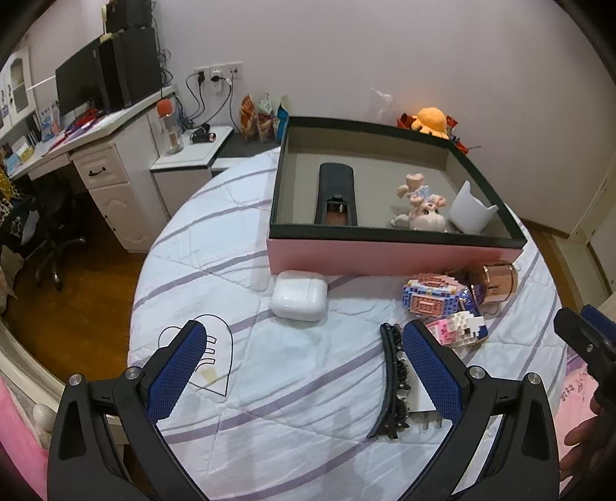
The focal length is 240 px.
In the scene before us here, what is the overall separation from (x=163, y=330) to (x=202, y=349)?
0.320 ft

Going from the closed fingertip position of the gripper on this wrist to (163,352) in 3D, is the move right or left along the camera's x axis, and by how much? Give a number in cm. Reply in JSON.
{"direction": "left", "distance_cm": 5.5}

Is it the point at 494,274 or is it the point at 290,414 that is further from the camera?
the point at 494,274

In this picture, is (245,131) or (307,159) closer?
(307,159)

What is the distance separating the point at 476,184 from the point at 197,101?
4.062ft

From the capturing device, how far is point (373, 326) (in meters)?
0.18

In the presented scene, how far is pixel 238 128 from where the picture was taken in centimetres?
108.7

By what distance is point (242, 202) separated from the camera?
0.27 m

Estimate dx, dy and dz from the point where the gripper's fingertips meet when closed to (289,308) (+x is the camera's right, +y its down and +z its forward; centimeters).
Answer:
(-1.0, 0.6, 4.6)

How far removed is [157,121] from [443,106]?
1.38 meters

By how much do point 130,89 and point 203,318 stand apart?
3.410 feet

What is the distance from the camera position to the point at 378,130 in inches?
12.67

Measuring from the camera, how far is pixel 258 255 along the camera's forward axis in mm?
221

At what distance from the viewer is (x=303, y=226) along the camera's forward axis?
0.17 m

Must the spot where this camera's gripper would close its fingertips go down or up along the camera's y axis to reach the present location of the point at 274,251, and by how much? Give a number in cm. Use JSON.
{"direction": "up", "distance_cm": 3.7}

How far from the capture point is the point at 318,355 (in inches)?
6.52

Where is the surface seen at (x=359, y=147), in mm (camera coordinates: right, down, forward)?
(91, -168, 343)

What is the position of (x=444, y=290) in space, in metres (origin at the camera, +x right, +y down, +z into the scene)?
(0.112, 0.029, 0.161)

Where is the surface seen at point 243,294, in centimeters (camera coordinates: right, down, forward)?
(-5.0, 3.4, 19.5)

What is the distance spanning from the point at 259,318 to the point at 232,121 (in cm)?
118.8

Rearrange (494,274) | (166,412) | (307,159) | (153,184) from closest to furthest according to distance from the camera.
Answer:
1. (166,412)
2. (494,274)
3. (307,159)
4. (153,184)

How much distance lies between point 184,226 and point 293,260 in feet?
0.45

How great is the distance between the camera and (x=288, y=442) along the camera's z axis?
0.12 meters

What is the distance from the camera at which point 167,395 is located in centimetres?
6.5

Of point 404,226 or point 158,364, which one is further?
point 404,226

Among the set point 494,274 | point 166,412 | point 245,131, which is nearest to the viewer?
point 166,412

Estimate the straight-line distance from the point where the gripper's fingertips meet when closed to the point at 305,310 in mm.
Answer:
46
